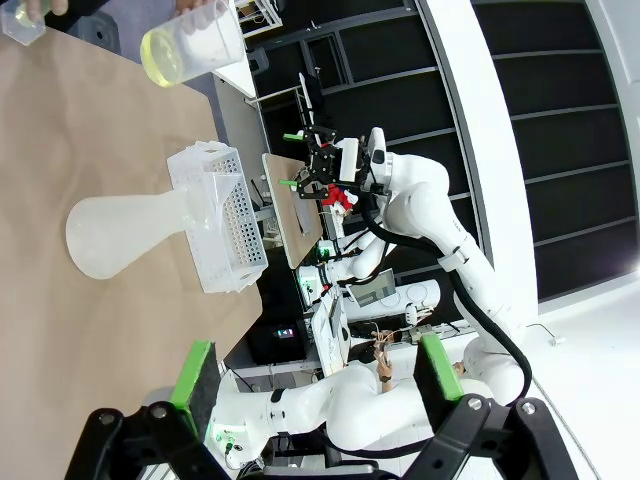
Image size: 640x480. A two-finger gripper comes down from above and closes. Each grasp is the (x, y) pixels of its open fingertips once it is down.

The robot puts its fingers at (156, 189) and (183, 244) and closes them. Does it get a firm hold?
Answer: Yes

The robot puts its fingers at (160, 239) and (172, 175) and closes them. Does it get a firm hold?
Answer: Yes

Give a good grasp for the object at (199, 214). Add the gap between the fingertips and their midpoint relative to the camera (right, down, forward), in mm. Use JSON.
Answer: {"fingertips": [[160, 184], [177, 244]], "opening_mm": 66, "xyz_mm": [-159, -34, 361]}

